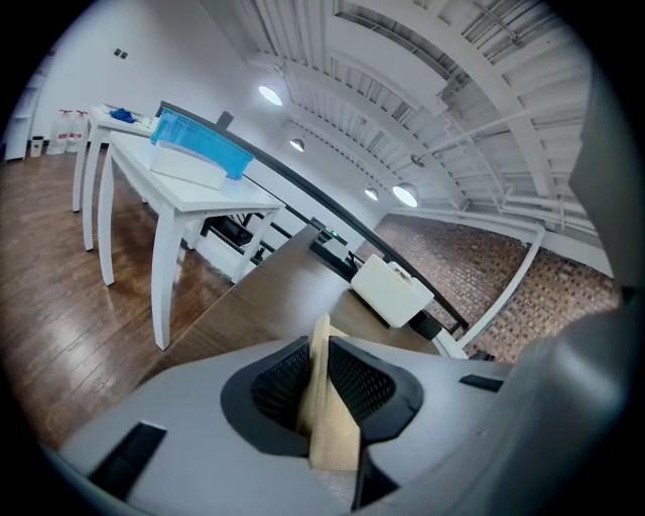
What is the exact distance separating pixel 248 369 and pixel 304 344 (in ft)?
0.146

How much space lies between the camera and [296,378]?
0.272ft

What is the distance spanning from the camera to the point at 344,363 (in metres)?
0.084

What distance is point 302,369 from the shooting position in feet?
0.298

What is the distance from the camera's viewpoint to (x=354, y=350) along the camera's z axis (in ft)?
0.270

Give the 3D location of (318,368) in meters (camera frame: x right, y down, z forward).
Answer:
(-0.003, 0.085, 0.098)

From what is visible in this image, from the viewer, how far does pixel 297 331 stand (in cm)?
24.1

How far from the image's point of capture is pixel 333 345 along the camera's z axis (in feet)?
0.314

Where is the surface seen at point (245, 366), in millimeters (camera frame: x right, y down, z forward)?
(-37, 53, 59)

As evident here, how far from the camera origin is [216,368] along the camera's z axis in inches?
2.05

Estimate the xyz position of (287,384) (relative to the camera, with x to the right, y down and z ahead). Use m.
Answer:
(-0.021, 0.077, 0.073)

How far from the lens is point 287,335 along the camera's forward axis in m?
0.220

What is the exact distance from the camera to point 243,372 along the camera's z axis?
0.054 m
